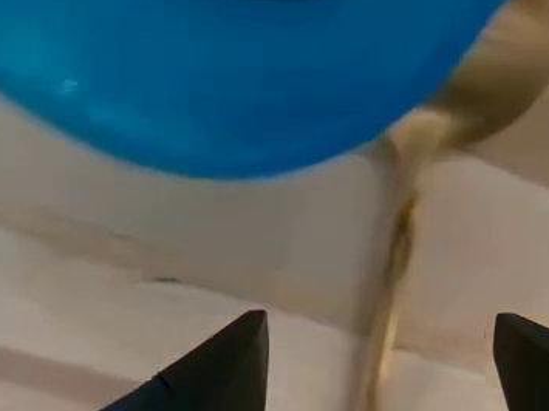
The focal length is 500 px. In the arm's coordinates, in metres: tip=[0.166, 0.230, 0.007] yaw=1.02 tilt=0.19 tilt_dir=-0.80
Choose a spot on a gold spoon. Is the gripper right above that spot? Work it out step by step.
Gold spoon: pixel (500, 78)
Where the gripper would land: (393, 282)
Gap right in the image ≈ 0.019 m
Gap up in the image ≈ 0.049 m
Image right, in the arm's axes = (cos(yaw), sin(yaw)) = (cos(1.02), sin(1.02)) = (0.523, 0.852)
Image up, in the arm's axes = (-sin(yaw), cos(yaw)) = (-0.852, 0.523)
Move = gap right · image right + gap up · image up = 0.019 · (0.523, 0.852) + 0.049 · (-0.852, 0.523) = (-0.032, 0.042) m
Target = tip + move = (0.166, 0.230) + (-0.032, 0.042) = (0.134, 0.272) m
Length of the move = √((-0.032)² + 0.042²) = 0.053 m
Lined up (within 0.02 m)? 0.053 ≥ 0.02, so no
